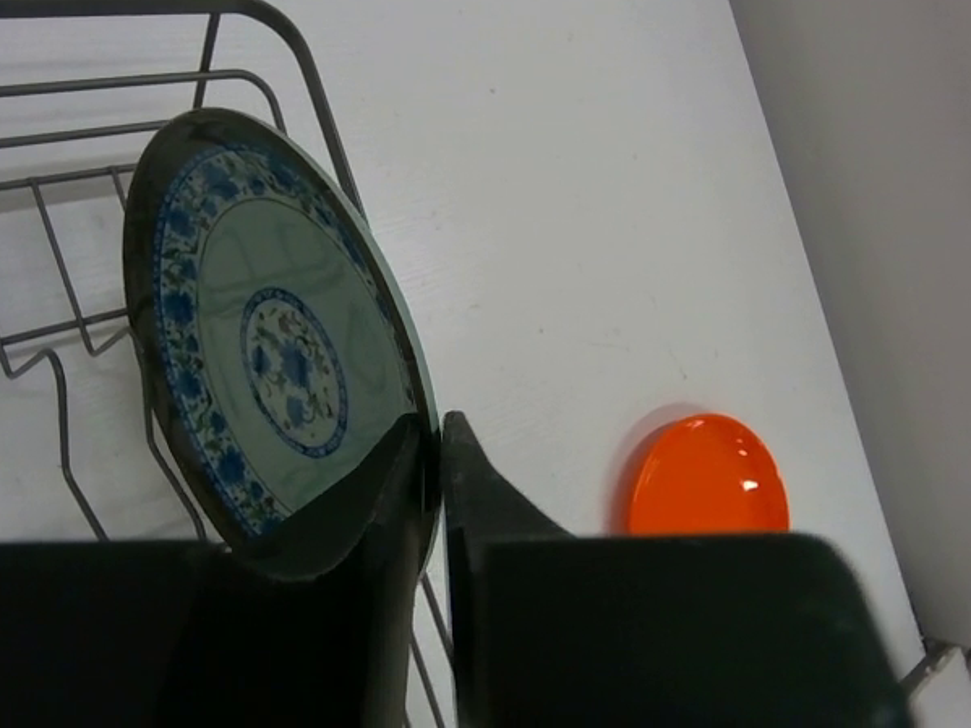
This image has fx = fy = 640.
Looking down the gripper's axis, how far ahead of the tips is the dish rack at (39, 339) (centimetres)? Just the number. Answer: 9.8
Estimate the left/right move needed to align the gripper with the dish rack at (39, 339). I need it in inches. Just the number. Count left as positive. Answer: 6.9
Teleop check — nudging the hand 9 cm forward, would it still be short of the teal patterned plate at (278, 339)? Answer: No.
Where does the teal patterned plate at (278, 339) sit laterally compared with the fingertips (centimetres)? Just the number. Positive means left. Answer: 4.9
